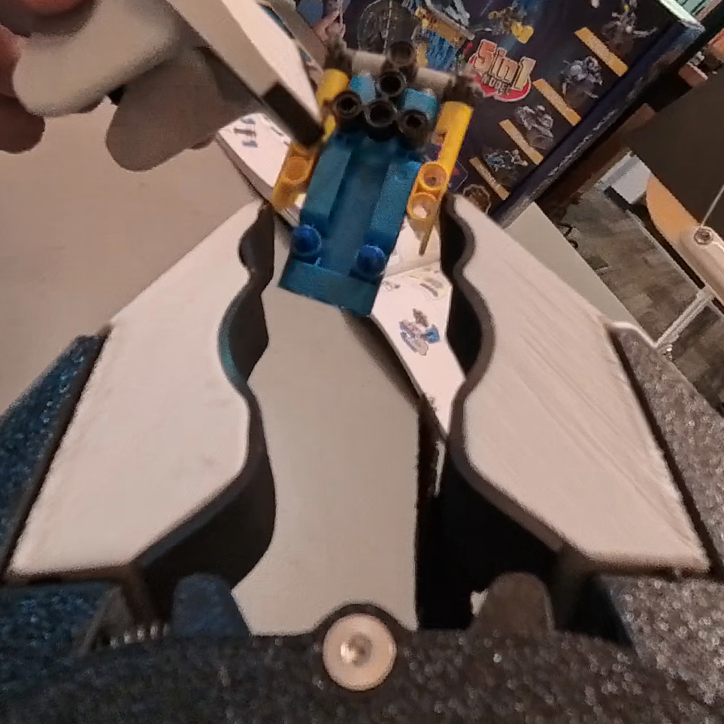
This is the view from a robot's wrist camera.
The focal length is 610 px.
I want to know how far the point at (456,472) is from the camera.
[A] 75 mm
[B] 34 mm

[A] 75 mm

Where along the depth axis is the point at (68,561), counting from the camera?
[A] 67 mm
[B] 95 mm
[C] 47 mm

[A] 67 mm

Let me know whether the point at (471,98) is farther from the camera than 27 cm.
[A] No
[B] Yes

[A] No

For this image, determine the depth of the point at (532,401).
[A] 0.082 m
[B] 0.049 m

[A] 0.082 m

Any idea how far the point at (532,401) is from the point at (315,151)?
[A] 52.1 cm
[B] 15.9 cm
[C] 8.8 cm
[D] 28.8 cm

[C] 8.8 cm

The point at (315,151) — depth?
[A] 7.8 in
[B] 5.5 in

[B] 5.5 in

